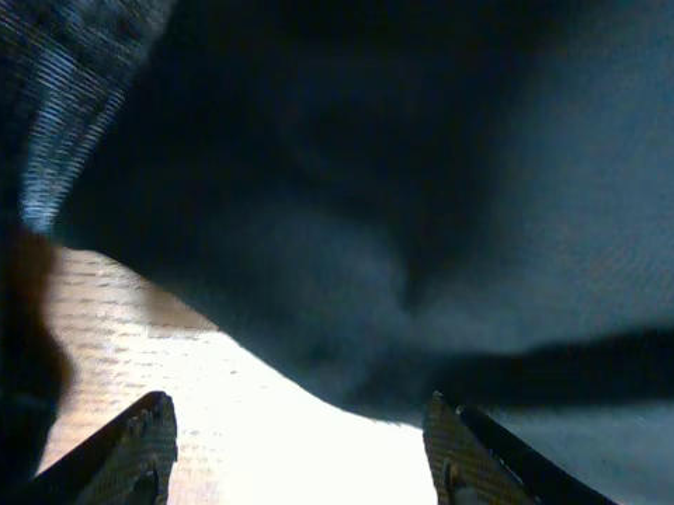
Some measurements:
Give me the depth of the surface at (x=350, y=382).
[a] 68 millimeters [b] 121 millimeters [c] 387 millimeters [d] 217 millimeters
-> [b] 121 millimeters
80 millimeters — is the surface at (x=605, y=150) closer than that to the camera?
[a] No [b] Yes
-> [a] No
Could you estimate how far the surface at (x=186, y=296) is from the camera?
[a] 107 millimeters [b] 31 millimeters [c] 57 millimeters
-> [a] 107 millimeters
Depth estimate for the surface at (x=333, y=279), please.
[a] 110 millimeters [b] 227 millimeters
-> [a] 110 millimeters
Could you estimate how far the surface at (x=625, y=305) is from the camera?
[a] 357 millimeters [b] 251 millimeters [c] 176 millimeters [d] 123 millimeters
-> [d] 123 millimeters
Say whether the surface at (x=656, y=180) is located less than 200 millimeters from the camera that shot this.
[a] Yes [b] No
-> [a] Yes
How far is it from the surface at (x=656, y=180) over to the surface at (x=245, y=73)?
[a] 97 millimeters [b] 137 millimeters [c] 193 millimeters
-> [a] 97 millimeters
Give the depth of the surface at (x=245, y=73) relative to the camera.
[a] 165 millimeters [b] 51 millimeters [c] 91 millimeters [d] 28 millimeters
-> [c] 91 millimeters
